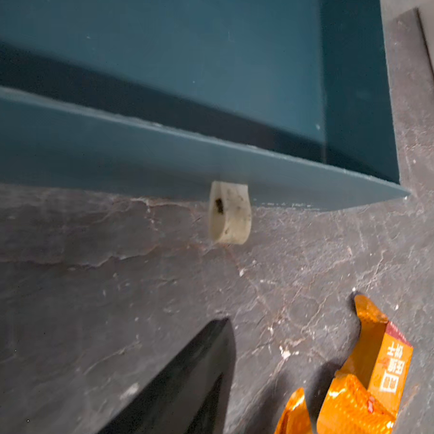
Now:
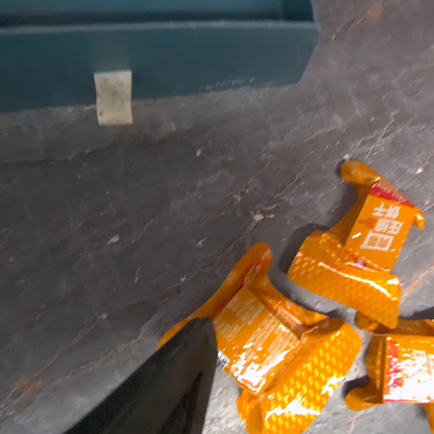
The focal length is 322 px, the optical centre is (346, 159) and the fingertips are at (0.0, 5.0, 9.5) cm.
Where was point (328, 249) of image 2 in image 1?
[349, 394]
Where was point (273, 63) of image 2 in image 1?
[340, 200]
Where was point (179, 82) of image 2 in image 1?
[256, 197]
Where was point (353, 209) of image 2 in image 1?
[361, 346]
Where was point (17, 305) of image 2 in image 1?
out of view
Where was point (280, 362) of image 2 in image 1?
out of view
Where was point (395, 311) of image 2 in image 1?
out of view
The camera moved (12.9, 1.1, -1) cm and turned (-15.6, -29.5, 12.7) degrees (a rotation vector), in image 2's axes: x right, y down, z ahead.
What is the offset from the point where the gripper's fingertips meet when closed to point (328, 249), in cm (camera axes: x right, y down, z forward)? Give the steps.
In image 1: (349, 394)
Lens distortion: small
With the camera's turn undone = (349, 394) rotated by (15.6, 29.5, -12.7) degrees = (564, 283)
Disparity in x = 564 − 328 = 236 px
Pixels from centre = 564 − 346 = 218 px
Depth = (focal length × move right − pixels from centre × move ahead) ÷ disparity = (322 × 12.9 − 218 × (-1)) ÷ 236 = (4153.8 − (-218)) ÷ 236 = 4371.8 ÷ 236 = 18.5 cm
Right of the camera ≈ -1.0 cm
Down from the camera ≈ 4.8 cm
From the fingertips = (right, down, depth) − fingertips = (-1.0, 4.8, 18.5) − (0.0, 5.0, 9.5) = (-1.0, -0.2, 9.0) cm
Between the fingers? no
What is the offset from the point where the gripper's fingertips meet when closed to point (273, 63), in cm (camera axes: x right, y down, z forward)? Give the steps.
In image 1: (340, 200)
Lens distortion: small
With the camera's turn undone = (340, 200) rotated by (15.6, 29.5, -12.7) degrees = (521, 90)
Disparity in x = 521 − 273 = 248 px
Pixels from centre = 521 − 346 = 175 px
Depth = (focal length × move right − pixels from centre × move ahead) ÷ disparity = (322 × 12.9 − 175 × (-1)) ÷ 248 = (4153.8 − (-175)) ÷ 248 = 4328.8 ÷ 248 = 17.5 cm
Right of the camera ≈ -3.9 cm
Down from the camera ≈ -4.8 cm
From the fingertips = (right, down, depth) − fingertips = (-3.9, -4.8, 17.5) − (0.0, 5.0, 9.5) = (-3.9, -9.8, 8.0) cm
Between the fingers? no
